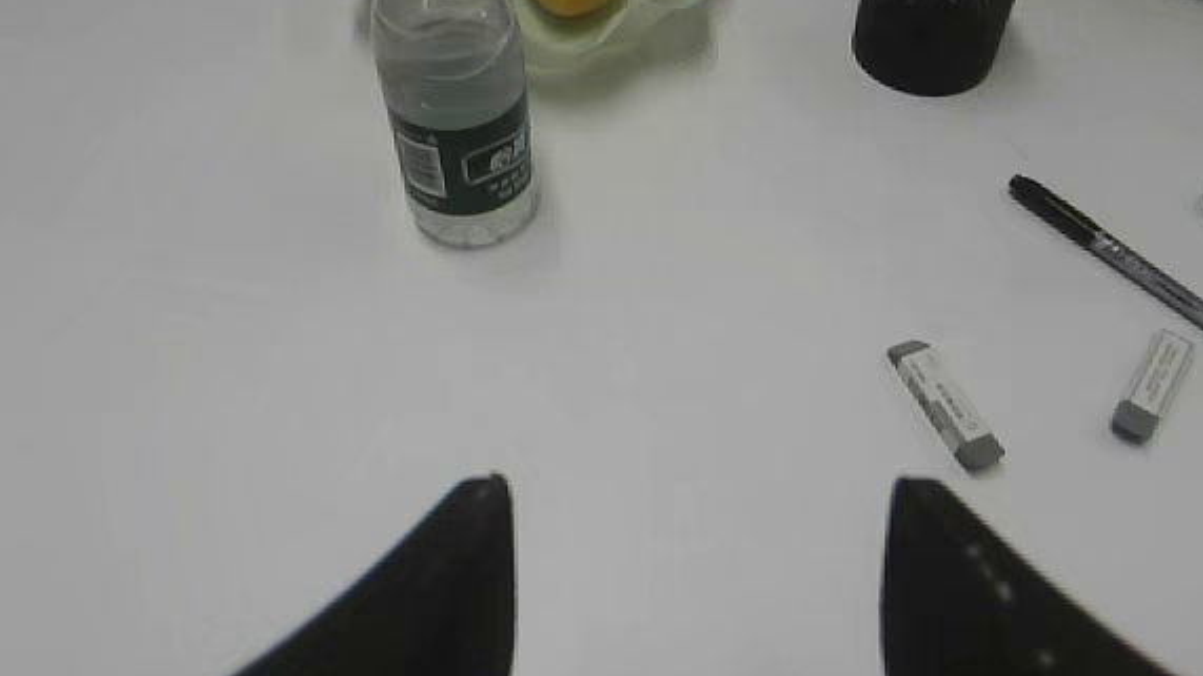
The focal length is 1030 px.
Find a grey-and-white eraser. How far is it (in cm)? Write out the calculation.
Location: (919, 365)
Edges: (904, 343), (987, 465)
Span in the image = √((987 - 904)² + (465 - 343)²) = 148 px
Actual span ≈ 6.2 cm
Distance from the camera = focal length × actual span / span in the image = 1030 × 6.2 / 148 = 43.1 cm
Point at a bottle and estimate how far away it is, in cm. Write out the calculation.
Location: (443, 22)
Edges: (375, 59), (519, 41)
Span in the image = √((519 - 375)² + (59 - 41)²) = 145 px
Actual span ≈ 5.5 cm
Distance from the camera = focal length × actual span / span in the image = 1030 × 5.5 / 145 = 39.1 cm
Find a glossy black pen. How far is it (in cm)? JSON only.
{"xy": [1050, 207], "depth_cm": 49.3}
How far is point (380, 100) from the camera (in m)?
0.532
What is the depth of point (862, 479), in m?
0.405
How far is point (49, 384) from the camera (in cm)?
41.7
